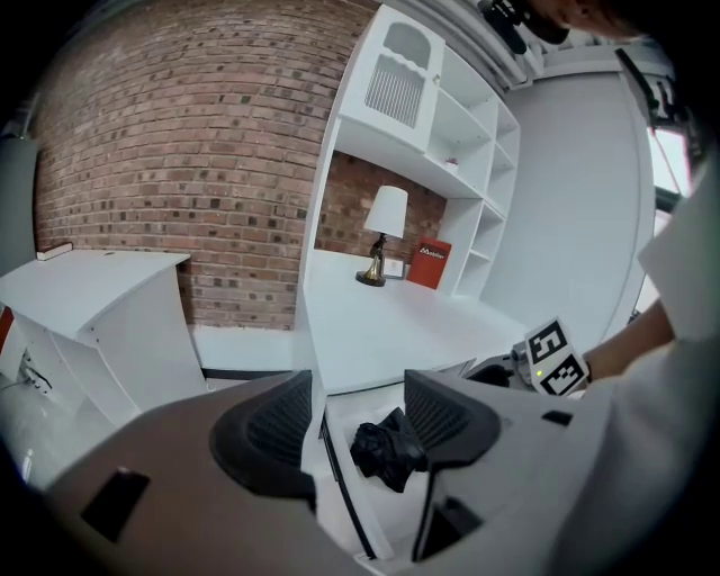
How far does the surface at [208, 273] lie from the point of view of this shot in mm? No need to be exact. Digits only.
638

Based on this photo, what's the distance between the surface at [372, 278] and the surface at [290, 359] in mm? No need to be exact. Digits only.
724

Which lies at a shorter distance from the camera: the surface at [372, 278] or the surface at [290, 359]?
surface at [372, 278]

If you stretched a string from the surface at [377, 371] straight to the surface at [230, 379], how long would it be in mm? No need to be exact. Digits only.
1099

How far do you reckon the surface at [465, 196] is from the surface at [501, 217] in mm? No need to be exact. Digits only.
277

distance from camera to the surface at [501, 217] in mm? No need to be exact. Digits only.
749

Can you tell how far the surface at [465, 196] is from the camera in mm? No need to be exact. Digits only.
707

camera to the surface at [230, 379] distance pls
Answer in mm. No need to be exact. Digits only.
828

